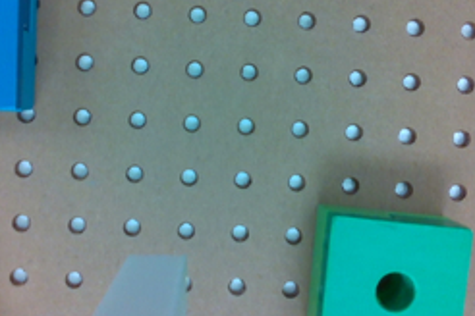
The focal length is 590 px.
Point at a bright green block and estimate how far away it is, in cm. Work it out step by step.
Position in the image: (389, 282)
Endpoints: (311, 278), (466, 291)
Apparent span = sqrt((466 - 311)**2 + (291 - 278)**2) = 156 px
Actual span ~ 6.5 cm
Depth = focal length * actual span / apparent span = 590 * 6.5 / 156 = 24.6 cm
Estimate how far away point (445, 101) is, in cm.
27.8
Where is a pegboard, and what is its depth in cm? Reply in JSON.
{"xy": [371, 35], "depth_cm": 27.6}
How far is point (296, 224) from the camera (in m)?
0.278
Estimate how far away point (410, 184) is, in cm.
28.0
